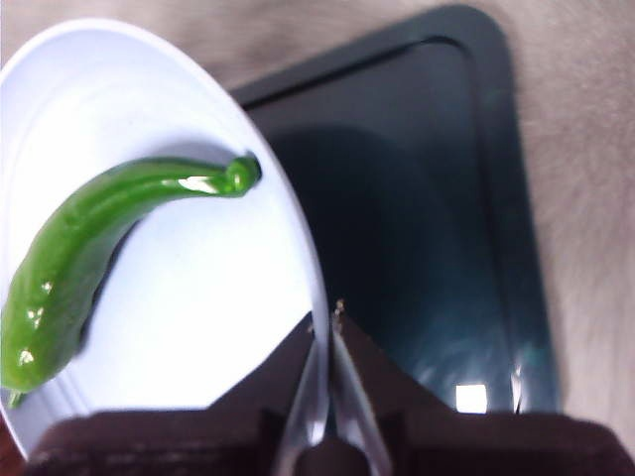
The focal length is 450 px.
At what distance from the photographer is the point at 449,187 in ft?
0.551

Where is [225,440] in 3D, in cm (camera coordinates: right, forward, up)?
(-1.2, 5.3, -2.4)

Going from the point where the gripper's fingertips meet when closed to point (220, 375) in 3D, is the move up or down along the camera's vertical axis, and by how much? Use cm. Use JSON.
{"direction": "down", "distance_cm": 2.2}

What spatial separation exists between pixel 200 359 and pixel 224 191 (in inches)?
2.81

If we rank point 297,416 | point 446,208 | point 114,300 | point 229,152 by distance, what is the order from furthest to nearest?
point 114,300 → point 446,208 → point 229,152 → point 297,416

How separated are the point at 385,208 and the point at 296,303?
0.061 metres

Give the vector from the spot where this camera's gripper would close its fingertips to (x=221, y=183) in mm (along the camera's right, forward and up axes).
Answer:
(-33, 15, 46)

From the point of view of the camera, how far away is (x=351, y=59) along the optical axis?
0.611ft

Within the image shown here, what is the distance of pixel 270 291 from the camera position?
14.9cm

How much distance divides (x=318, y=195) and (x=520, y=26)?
0.099 metres

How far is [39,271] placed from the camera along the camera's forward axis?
0.558ft

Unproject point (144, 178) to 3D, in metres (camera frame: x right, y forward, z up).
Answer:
(-0.062, 0.153, 0.020)

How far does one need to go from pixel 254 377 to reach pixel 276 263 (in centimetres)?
5.8

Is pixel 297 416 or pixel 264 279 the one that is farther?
pixel 264 279

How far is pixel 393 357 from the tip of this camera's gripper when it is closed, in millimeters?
63

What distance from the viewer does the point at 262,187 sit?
0.473ft

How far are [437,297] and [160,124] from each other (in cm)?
11.9

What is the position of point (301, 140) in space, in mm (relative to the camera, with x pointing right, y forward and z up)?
(-11, 201, 43)

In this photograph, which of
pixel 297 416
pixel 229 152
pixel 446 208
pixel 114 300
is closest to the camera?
pixel 297 416

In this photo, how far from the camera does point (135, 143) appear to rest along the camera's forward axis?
167mm

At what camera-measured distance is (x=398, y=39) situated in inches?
6.90

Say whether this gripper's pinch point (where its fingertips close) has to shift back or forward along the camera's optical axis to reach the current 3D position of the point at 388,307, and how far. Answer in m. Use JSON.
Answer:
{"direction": "forward", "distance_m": 0.056}

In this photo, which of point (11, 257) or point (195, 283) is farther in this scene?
point (11, 257)

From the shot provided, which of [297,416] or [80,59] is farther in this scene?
[80,59]

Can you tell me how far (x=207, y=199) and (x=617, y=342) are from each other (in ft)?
0.474

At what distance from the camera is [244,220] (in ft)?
0.495

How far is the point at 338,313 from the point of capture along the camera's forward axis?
0.413 feet
